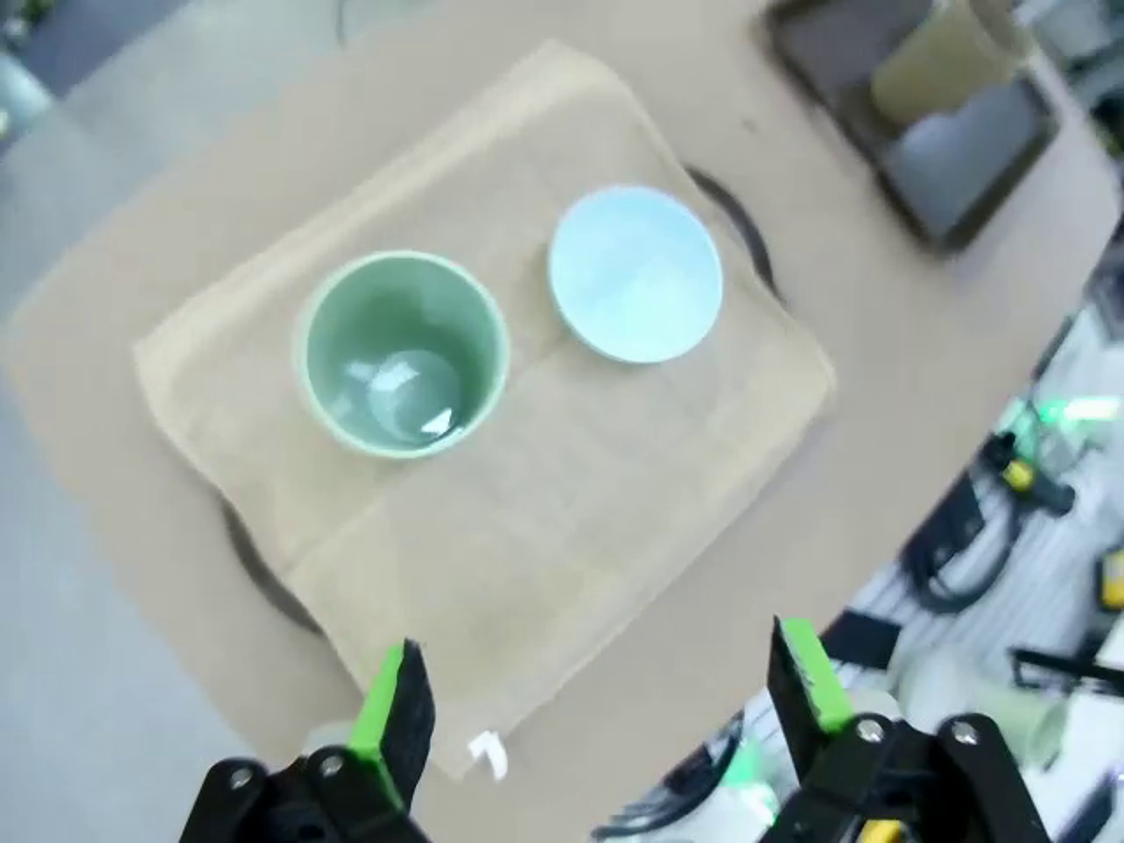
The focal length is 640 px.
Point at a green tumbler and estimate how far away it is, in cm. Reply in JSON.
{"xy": [404, 355], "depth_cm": 40.8}
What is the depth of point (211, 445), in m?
0.370
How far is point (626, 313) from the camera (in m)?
0.387
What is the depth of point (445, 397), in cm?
41.3
